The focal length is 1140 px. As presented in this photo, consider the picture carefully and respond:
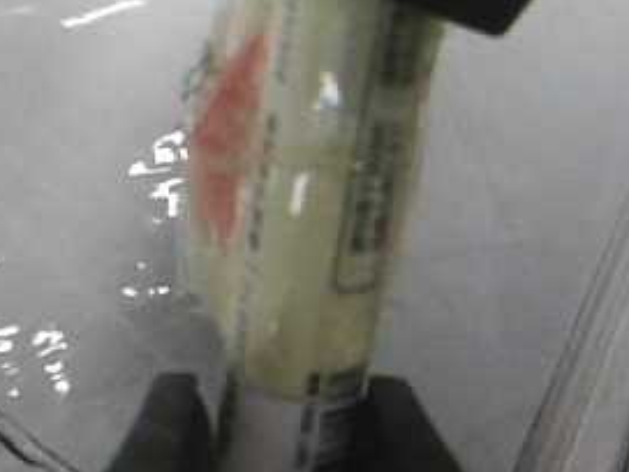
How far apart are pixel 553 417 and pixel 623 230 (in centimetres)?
5.6

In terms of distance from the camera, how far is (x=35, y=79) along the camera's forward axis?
0.670 feet

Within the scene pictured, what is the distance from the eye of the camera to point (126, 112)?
0.212 m

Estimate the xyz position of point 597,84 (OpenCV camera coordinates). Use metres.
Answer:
(0.072, -0.039, 0.291)

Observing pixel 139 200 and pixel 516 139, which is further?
pixel 516 139

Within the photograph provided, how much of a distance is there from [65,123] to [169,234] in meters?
0.028

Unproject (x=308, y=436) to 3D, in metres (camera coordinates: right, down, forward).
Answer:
(-0.001, 0.018, 0.105)

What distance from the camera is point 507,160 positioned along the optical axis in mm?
264

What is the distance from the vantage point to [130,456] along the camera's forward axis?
0.313 feet

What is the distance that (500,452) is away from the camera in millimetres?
233

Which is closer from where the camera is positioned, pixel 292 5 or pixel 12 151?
pixel 292 5

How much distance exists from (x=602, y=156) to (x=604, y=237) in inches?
0.90

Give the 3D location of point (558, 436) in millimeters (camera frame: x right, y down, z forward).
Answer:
(50, 40, 239)

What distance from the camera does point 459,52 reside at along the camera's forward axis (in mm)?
268

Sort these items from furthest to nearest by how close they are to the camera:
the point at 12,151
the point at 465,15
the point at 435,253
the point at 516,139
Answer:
the point at 516,139, the point at 435,253, the point at 12,151, the point at 465,15

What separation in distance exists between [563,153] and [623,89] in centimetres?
3.5

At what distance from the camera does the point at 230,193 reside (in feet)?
0.360

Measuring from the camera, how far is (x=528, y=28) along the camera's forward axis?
11.21 inches

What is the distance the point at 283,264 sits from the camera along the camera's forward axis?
10.2cm

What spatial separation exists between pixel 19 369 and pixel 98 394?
0.046 feet

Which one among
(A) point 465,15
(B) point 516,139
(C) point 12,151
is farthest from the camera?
(B) point 516,139

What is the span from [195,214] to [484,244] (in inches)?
5.60
